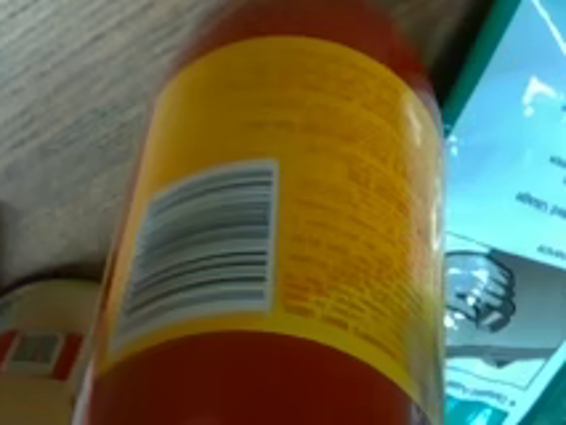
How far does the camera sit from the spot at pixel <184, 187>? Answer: 0.124 meters
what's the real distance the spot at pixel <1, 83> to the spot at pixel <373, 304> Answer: 0.144 meters
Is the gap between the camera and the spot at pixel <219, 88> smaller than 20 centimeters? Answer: yes
